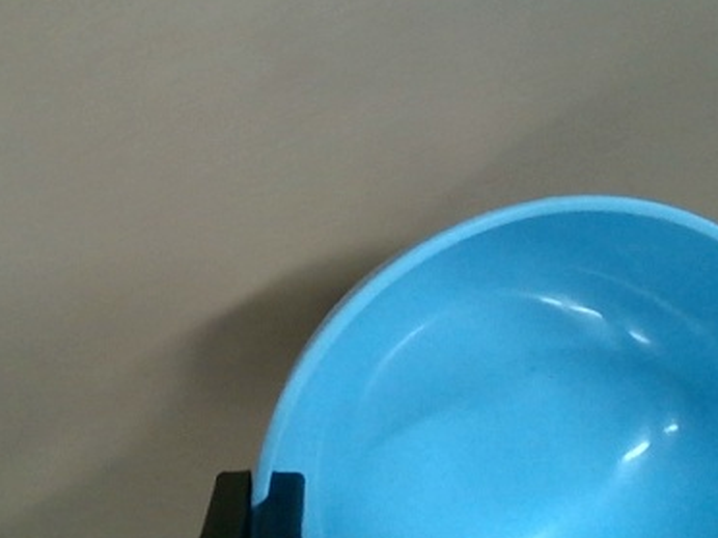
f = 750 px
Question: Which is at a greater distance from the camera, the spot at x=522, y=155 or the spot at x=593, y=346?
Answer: The spot at x=522, y=155

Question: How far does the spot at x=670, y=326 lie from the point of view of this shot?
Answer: ~184 millimeters

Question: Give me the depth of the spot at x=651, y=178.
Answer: ~255 millimeters

